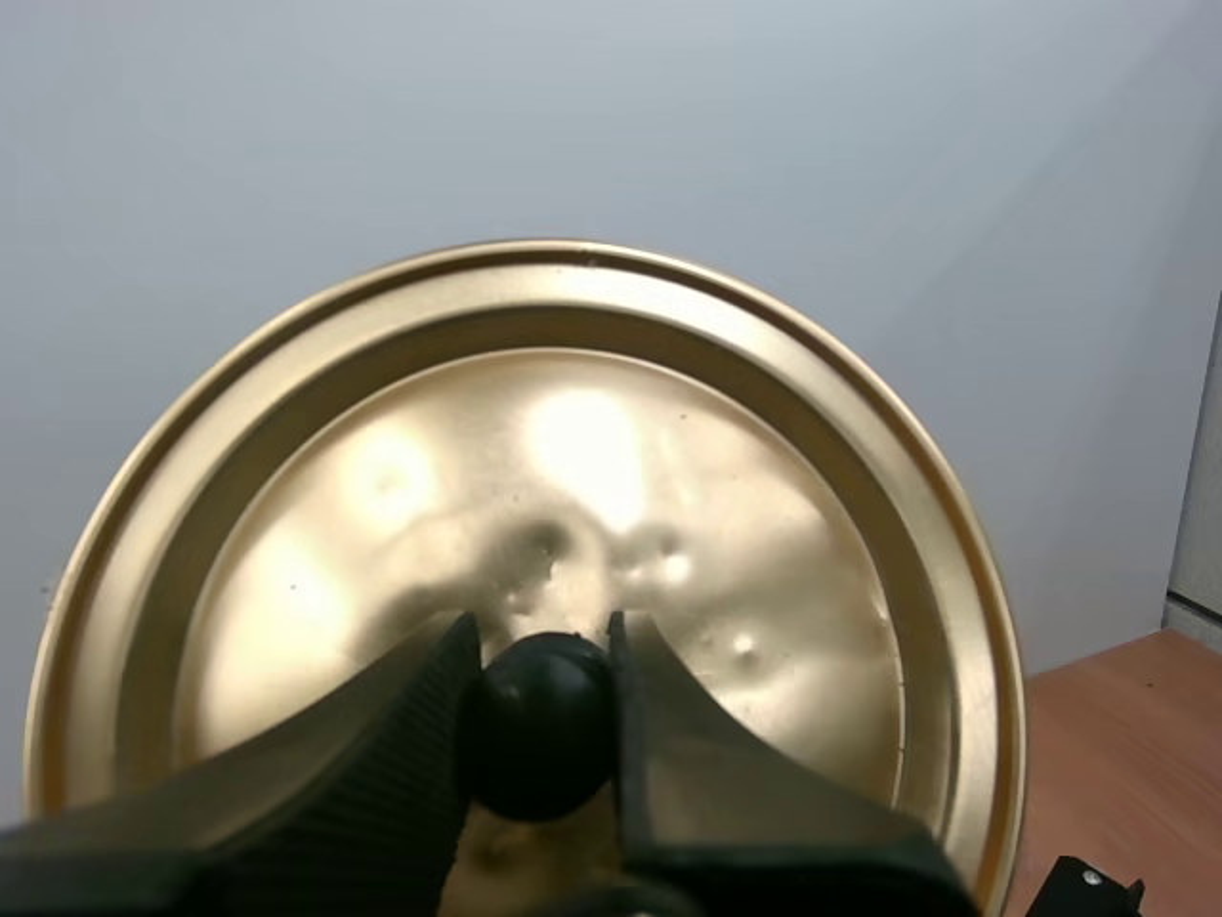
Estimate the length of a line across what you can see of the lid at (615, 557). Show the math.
Actual span ≈ 17.3 cm
Opposite edges: (99, 506), (1004, 597)
Span in the image = sqrt((1004 - 99)^2 + (597 - 506)^2) = 910 px
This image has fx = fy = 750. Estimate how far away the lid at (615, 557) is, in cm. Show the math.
Distance = focal length * actual span / span in the image = 750 * 17.3 / 910 = 14.3 cm
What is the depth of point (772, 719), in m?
0.148
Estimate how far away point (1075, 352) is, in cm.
60.7
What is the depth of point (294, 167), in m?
0.384
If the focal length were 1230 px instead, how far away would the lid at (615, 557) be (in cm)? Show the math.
Distance = focal length * actual span / span in the image = 1230 * 17.3 / 910 = 23.4 cm
